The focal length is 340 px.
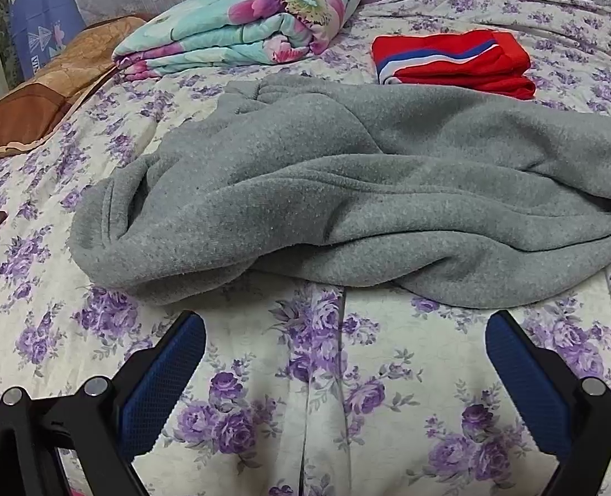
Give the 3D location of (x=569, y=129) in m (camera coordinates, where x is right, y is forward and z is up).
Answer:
(0.202, 0.196, 0.089)

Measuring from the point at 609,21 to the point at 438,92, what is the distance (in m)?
0.773

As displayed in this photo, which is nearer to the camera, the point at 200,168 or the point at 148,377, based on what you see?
the point at 148,377

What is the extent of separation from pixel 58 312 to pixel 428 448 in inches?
9.88

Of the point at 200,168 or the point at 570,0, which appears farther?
the point at 570,0

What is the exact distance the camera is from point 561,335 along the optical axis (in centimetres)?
15.6

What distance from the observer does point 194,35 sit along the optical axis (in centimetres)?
49.7

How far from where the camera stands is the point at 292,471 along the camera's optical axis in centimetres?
13.8

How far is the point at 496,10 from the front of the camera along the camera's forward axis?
0.539 m

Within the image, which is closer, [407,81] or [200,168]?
[200,168]

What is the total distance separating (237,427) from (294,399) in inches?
1.29

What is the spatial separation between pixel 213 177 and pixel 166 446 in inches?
5.68

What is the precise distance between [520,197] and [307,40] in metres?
0.413

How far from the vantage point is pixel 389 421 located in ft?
0.493

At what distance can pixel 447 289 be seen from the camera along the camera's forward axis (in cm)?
18.8

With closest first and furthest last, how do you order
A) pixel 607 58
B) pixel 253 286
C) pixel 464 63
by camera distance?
1. pixel 253 286
2. pixel 464 63
3. pixel 607 58

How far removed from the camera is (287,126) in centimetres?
19.9

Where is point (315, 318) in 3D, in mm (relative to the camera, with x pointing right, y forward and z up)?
(5, 192, -40)

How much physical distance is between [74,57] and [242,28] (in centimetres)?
43.4

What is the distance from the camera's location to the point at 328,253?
19.9 centimetres

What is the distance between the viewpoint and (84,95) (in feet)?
1.725

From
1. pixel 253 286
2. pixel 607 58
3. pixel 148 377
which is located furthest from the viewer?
pixel 607 58

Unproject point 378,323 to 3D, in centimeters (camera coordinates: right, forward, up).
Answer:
(4.1, 19.1, -4.4)
